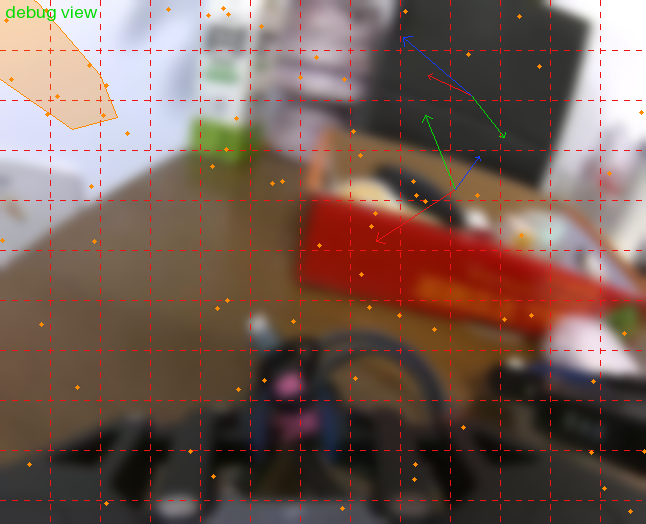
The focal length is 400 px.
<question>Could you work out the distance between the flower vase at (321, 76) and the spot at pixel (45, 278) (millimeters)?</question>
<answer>393</answer>
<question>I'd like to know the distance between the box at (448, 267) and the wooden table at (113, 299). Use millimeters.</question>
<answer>225</answer>
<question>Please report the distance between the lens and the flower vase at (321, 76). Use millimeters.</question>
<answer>469</answer>
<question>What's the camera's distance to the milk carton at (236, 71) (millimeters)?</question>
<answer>424</answer>
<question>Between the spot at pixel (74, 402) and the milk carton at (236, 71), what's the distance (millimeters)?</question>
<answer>397</answer>
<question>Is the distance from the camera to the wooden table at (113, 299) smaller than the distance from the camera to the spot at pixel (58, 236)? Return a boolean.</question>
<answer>true</answer>
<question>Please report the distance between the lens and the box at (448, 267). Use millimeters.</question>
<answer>266</answer>
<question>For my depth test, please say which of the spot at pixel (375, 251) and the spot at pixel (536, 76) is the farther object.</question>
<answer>spot at pixel (536, 76)</answer>
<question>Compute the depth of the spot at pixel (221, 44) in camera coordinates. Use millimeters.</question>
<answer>411</answer>
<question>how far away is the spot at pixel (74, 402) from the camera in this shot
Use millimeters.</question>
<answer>160</answer>
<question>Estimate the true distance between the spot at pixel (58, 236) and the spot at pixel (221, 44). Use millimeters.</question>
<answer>291</answer>
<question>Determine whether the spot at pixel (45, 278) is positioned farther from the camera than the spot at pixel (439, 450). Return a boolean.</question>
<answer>true</answer>
